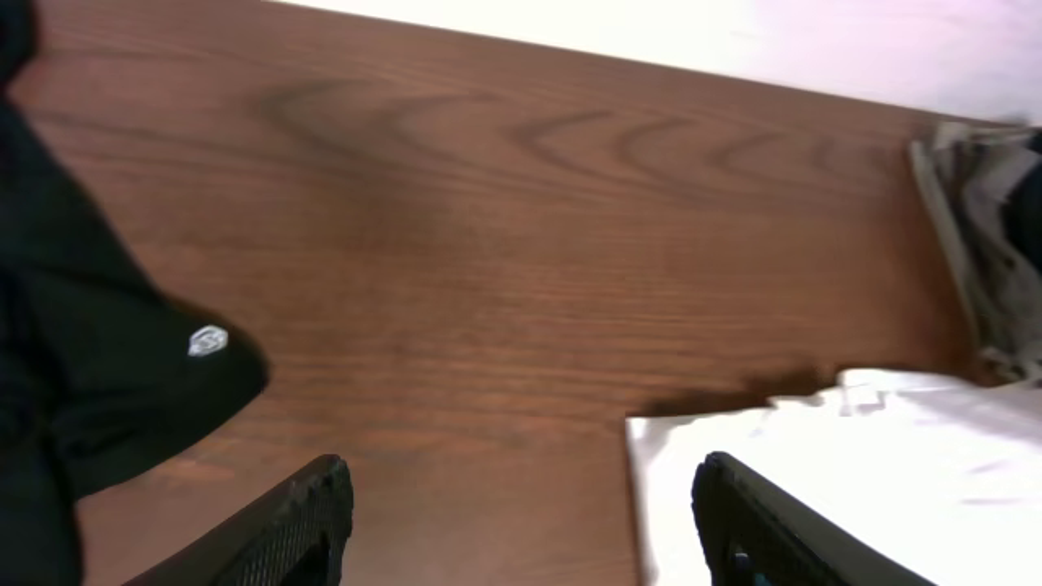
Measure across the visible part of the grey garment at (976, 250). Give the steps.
Actual span ~ 24.1 cm
Endpoints: (976, 127), (976, 342)
Span in the image = 342 - 127 = 215 px
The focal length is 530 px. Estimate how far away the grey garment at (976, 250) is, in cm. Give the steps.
Distance = focal length * actual span / span in the image = 530 * 24.1 / 215 = 59.4 cm
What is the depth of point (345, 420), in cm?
32.9
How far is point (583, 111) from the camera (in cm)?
47.6
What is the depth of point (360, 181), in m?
0.38
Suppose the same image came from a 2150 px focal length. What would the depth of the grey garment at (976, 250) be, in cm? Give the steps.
Distance = focal length * actual span / span in the image = 2150 * 24.1 / 215 = 241.0 cm
